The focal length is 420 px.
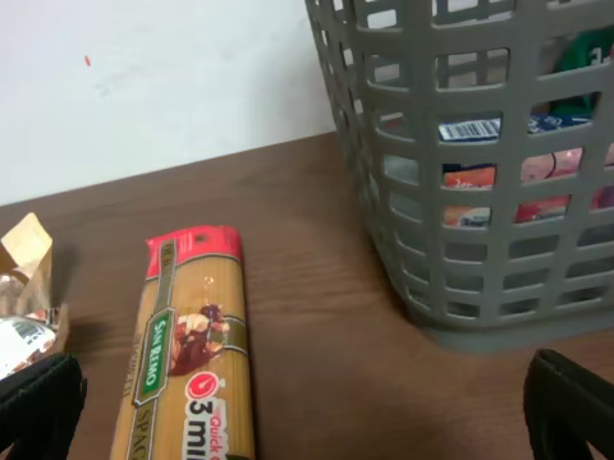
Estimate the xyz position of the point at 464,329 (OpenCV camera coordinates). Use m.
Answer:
(0.102, 0.064, 0.275)

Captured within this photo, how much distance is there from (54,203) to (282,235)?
0.384 metres

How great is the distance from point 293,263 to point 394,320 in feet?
0.367

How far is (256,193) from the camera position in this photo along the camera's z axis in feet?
1.665

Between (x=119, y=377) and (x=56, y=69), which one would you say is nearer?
(x=119, y=377)

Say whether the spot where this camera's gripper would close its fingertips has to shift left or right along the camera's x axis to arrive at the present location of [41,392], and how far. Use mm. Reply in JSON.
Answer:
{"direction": "left", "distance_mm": 46}

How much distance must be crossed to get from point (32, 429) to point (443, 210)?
0.177 meters

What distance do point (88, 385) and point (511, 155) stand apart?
318 millimetres

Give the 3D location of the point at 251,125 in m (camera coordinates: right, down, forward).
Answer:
(-0.082, -0.153, 0.605)

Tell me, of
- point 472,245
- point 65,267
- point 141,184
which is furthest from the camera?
point 141,184

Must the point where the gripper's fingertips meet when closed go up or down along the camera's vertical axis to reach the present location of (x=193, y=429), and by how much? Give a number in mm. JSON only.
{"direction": "down", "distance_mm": 74}

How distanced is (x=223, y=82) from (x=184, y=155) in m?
0.124

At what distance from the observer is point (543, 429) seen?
0.075 meters

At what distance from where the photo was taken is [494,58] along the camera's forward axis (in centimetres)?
40.0

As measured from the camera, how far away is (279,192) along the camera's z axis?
0.501m

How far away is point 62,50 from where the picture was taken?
1.683ft

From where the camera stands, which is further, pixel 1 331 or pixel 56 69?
pixel 56 69

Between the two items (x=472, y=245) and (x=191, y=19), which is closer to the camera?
(x=472, y=245)

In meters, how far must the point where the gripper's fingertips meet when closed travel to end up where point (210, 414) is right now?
0.157

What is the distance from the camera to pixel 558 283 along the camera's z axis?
0.774ft

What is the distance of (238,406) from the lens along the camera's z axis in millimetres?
238

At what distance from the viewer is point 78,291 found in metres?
0.402

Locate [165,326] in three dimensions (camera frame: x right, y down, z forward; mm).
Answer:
(-101, 69, 290)

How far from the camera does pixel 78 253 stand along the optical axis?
460mm

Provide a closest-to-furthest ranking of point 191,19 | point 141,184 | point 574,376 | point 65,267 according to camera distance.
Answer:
point 574,376
point 65,267
point 191,19
point 141,184

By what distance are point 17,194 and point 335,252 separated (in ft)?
1.729

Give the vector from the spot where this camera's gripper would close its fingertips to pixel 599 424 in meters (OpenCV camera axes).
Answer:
(0.051, -0.005, -0.030)
